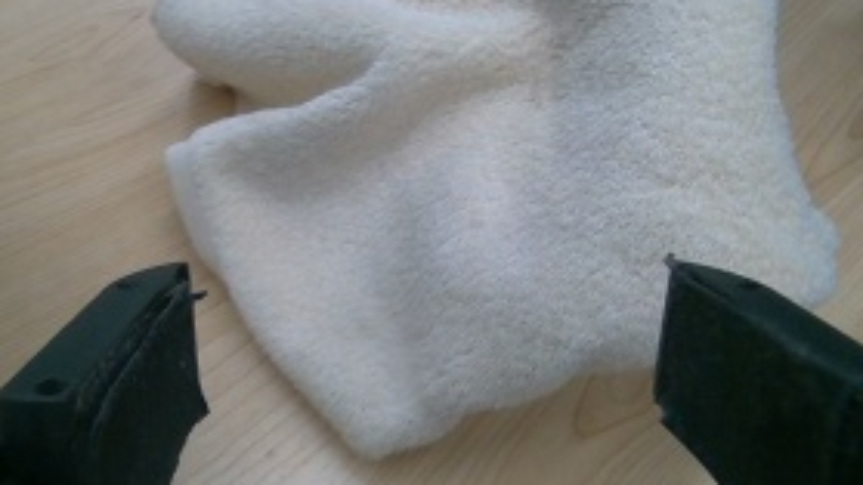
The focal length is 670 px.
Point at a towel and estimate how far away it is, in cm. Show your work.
Location: (493, 159)
Edges: (181, 207), (777, 92)
Size in the image = sqrt((777 - 181)^2 + (207 - 92)^2) = 607 px
Physical size: about 19.0 cm
Distance from the camera = focal length * physical size / size in the image = 670 * 19.0 / 607 = 21.0 cm
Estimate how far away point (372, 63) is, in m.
0.22
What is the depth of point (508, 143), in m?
0.21
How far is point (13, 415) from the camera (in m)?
0.07
